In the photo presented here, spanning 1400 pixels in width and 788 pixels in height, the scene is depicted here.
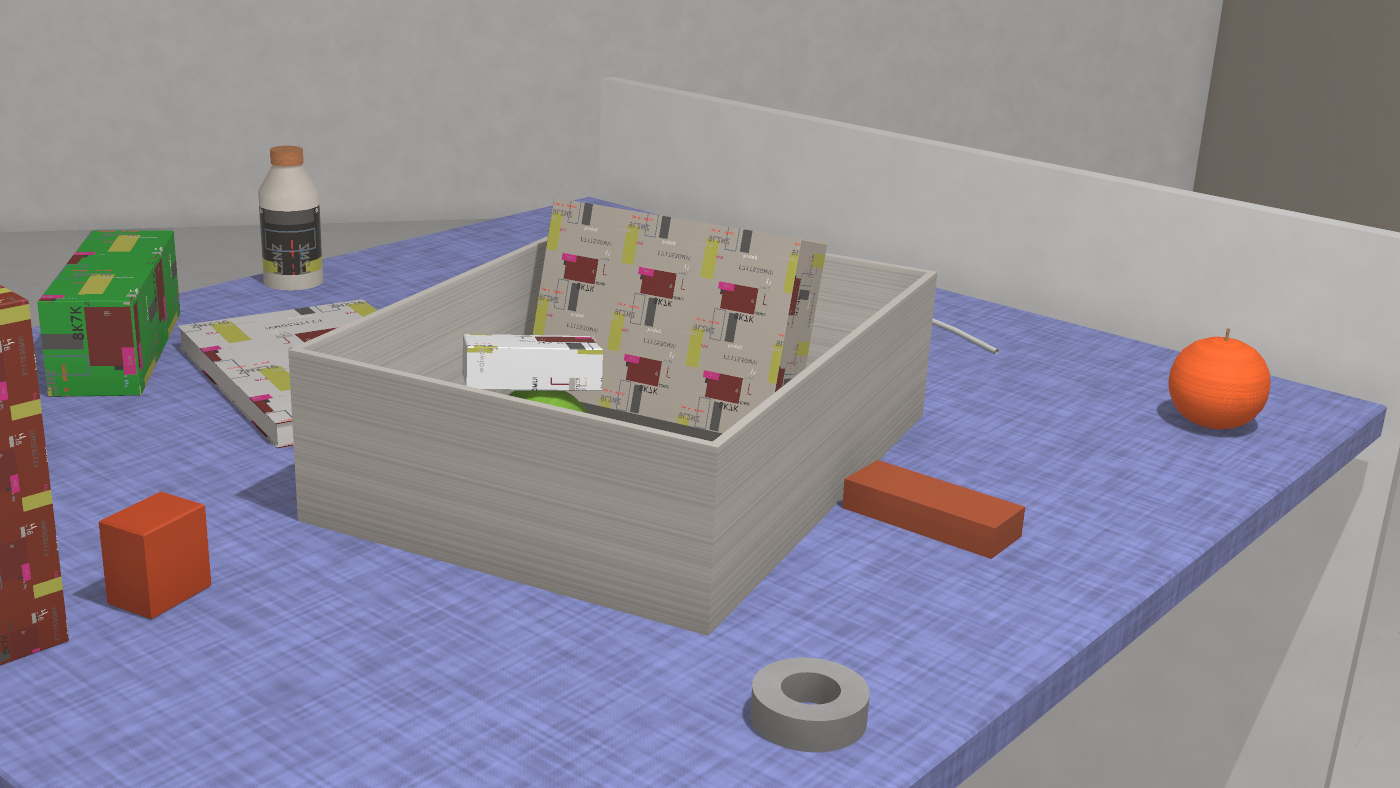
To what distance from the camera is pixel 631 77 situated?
13.781 ft

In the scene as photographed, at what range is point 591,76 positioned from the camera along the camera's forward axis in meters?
4.172

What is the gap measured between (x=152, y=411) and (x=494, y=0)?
9.902ft

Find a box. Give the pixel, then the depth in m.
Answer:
(679, 310), 1.165 m

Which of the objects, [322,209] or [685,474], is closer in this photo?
[685,474]

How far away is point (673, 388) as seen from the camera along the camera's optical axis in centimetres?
116.9

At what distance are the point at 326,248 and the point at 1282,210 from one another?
9.598 feet

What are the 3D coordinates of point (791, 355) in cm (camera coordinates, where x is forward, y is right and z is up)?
(115.4, 6.7, 2.8)

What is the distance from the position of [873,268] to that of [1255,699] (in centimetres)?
61.9

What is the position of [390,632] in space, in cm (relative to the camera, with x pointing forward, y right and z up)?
(90.7, -17.9, -13.8)

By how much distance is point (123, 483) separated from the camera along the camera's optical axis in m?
1.078

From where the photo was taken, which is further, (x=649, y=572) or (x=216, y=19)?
(x=216, y=19)

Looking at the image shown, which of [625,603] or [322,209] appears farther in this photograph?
[322,209]

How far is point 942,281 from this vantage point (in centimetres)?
161.0

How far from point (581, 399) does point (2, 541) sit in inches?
18.32

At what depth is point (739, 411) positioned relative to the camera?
114.8 cm

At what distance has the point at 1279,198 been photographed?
4.364 m

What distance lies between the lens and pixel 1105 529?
1075 mm
